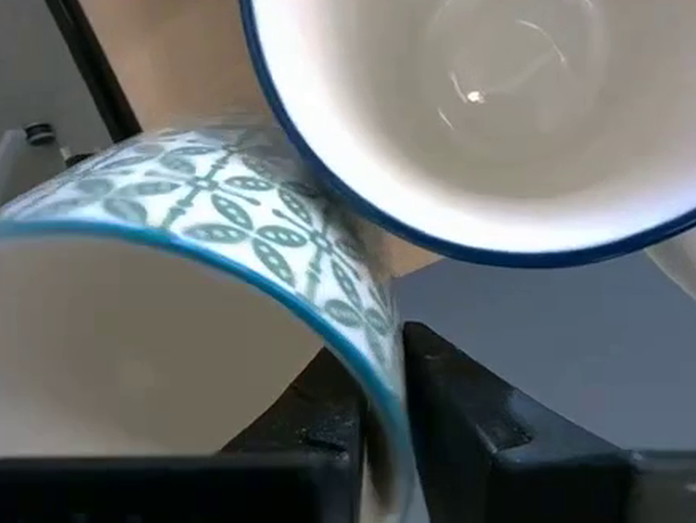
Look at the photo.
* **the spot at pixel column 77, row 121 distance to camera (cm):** 108.2
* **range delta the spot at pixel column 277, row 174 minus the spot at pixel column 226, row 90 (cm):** -10.2
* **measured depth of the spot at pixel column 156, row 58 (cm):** 19.9
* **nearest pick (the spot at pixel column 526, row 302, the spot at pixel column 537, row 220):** spot at pixel column 537, row 220
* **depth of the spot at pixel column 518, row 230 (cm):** 7.6
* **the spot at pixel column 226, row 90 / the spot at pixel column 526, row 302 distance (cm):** 15.1
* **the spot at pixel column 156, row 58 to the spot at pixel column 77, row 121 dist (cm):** 103.4
